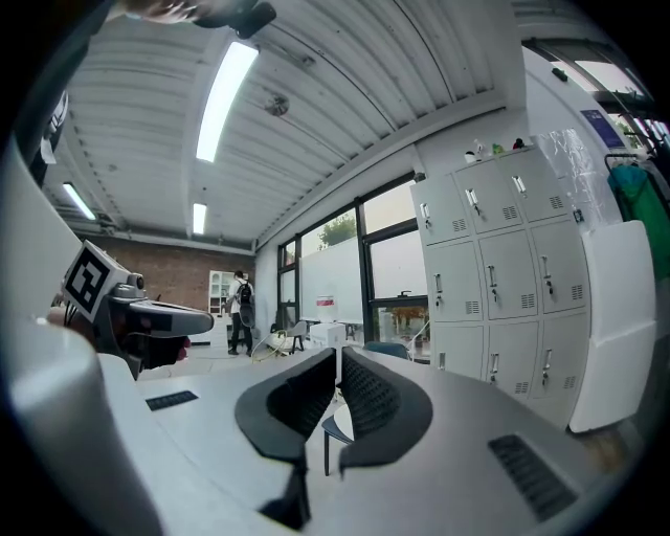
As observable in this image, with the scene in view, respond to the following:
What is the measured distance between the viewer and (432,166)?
1.330 meters

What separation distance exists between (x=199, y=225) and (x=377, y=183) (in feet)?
10.752

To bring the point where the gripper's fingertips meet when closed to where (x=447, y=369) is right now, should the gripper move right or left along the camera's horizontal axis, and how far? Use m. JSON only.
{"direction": "right", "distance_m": 0.640}

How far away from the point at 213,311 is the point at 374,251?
13.635 feet

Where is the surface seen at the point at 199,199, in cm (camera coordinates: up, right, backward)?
(131.8, -260.7, -226.7)

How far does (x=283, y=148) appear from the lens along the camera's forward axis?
1676 mm

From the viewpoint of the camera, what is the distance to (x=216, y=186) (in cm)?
208.6

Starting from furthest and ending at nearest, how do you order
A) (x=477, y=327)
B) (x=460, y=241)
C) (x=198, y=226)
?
(x=198, y=226), (x=460, y=241), (x=477, y=327)

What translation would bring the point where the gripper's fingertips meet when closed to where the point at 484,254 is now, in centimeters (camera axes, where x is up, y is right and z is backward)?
(13.0, 78.5, -55.8)

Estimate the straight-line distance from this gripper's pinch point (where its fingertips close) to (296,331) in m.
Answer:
2.572

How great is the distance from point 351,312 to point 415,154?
220.4 cm

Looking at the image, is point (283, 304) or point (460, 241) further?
point (283, 304)

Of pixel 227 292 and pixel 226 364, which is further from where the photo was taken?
pixel 227 292

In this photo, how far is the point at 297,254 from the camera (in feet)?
11.286

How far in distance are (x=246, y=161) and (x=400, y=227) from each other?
2238 millimetres

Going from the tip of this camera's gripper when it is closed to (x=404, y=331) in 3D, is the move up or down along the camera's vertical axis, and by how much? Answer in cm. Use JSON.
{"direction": "down", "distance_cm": 68.6}

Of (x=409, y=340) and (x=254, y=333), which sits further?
(x=254, y=333)

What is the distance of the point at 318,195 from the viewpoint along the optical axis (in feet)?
7.838

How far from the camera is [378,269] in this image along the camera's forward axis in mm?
2014

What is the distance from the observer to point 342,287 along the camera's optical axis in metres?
2.441

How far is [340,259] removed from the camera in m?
2.534

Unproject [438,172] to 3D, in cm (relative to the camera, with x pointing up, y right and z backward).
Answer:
(98.1, 100.8, -129.1)

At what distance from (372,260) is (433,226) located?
4.055ft

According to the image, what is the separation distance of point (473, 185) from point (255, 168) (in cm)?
252.1

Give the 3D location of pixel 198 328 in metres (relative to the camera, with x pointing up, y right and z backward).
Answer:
(-0.077, -0.183, -0.160)

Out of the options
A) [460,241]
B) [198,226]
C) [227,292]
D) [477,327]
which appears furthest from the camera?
[227,292]

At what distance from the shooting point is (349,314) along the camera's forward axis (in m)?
2.316
